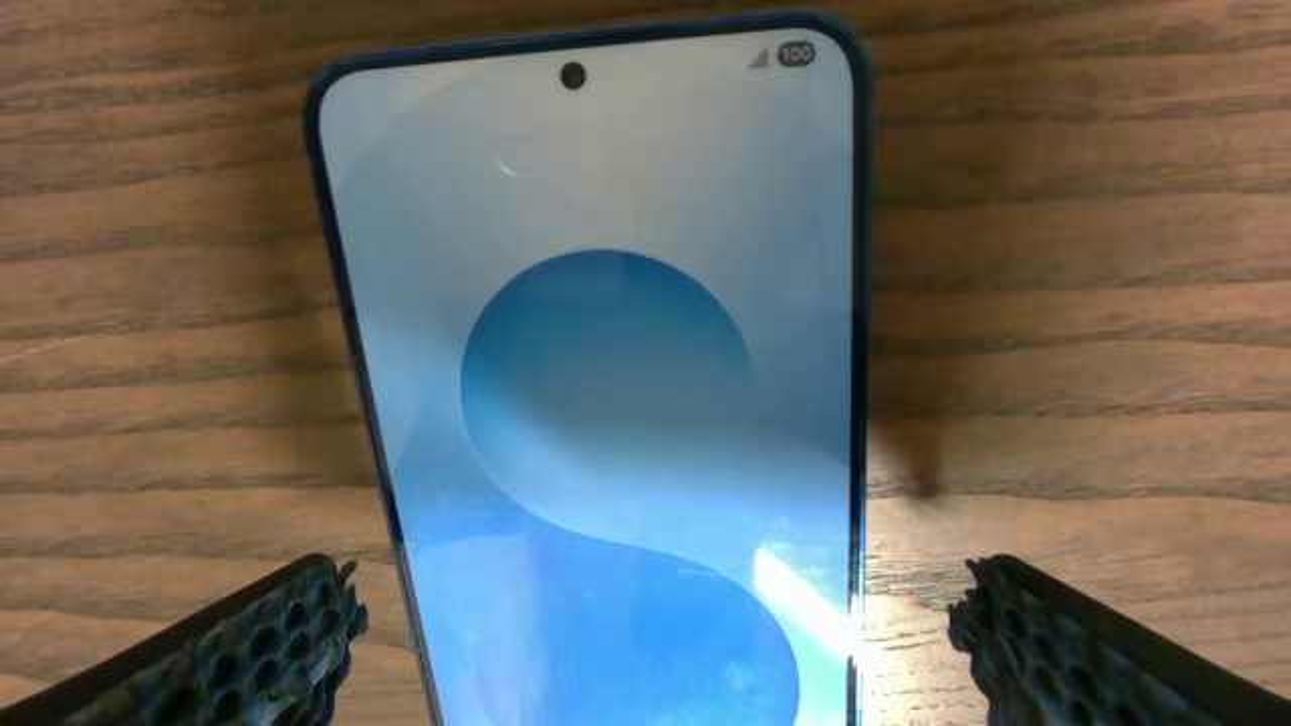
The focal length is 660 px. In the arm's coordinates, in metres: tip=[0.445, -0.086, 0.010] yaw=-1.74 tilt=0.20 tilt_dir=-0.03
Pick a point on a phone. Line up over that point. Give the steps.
Phone: at (594, 192)
Going straight down, the gripper lands at: (645, 566)
Error right in the image ≈ -0.008 m
Error up in the image ≈ 0.057 m
Image right, in the arm's axes = (cos(yaw), sin(yaw)) = (cos(-1.74), sin(-1.74)) = (-0.168, -0.986)
Image up, in the arm's axes = (-sin(yaw), cos(yaw)) = (0.986, -0.168)
Move = error right · image right + error up · image up = -0.008 · (-0.168, -0.986) + 0.057 · (0.986, -0.168) = (0.058, -0.002) m
Goal = tip + move = (0.445, -0.086) + (0.058, -0.002) = (0.503, -0.088) m
Distance to move = √(0.058² + (-0.002)²) = 0.058 m
Lined up before moving (within 0.02 m)? 0.058 ≥ 0.02, so no
